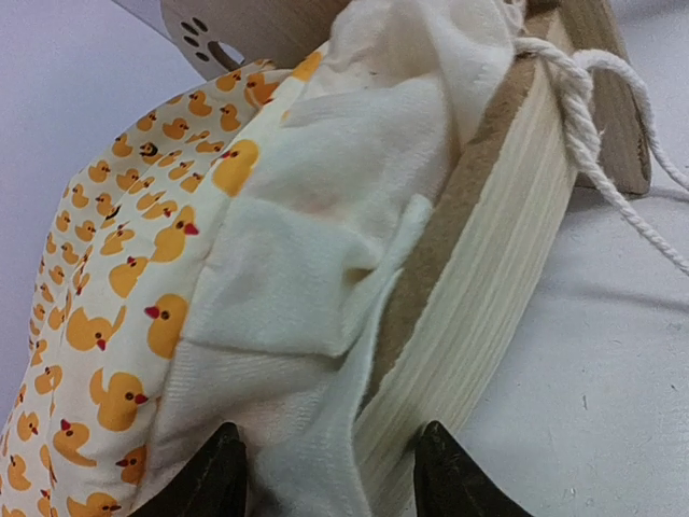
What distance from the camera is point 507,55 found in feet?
0.277

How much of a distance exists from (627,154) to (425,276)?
150 millimetres

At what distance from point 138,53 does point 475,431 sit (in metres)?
0.685

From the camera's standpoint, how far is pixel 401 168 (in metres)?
0.087

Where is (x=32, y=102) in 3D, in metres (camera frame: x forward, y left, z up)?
(0.374, 0.437, 0.216)

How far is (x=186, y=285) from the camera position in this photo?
0.252ft

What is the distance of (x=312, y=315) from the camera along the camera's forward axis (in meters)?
0.082

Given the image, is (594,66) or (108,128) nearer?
(594,66)

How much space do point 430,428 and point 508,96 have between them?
0.093m

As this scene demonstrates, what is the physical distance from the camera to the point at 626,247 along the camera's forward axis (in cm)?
15.2

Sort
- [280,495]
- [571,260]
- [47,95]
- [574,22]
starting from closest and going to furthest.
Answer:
[280,495] → [574,22] → [571,260] → [47,95]

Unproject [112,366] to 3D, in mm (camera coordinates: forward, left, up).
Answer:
(72, 52, -26)

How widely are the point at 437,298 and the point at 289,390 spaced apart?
0.041 metres

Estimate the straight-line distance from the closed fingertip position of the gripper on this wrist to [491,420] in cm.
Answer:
11.2

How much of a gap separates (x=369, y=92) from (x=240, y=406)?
86 millimetres

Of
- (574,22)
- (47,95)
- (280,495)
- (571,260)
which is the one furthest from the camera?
(47,95)

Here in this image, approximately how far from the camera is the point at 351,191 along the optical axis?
8.6 cm

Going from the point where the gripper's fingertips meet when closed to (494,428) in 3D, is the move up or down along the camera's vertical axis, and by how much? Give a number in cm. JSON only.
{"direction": "down", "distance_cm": 3.6}

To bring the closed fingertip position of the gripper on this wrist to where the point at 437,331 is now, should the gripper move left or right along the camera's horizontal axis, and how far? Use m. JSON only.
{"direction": "right", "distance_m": 0.025}

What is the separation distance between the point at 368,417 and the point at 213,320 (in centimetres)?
4.0

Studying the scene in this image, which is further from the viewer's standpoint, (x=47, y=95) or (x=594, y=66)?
(x=47, y=95)

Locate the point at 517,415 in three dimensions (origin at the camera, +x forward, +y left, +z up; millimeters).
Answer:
(156, -90, -81)

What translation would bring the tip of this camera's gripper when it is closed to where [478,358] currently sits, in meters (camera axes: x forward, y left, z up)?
(0.000, -0.040, 0.024)

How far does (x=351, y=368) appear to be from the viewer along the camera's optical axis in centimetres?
8.0

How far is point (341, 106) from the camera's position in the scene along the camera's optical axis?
8.9 centimetres

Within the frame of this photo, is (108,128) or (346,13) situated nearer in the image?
(346,13)

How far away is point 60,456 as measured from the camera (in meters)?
0.069
